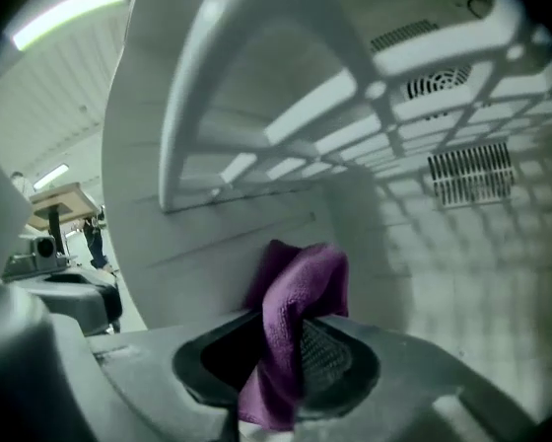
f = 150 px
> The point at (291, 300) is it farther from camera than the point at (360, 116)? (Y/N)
N.
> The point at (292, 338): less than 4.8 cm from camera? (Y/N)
N.
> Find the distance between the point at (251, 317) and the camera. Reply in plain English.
Looking through the camera, the point at (251, 317) is about 8.1 cm away.
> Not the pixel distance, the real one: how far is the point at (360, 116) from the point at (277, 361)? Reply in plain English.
The estimated distance from the point at (277, 361) to the point at (360, 116) is 23.2 cm.
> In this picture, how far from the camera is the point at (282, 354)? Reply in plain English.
The point at (282, 354) lies at roughly 7.4 cm from the camera.
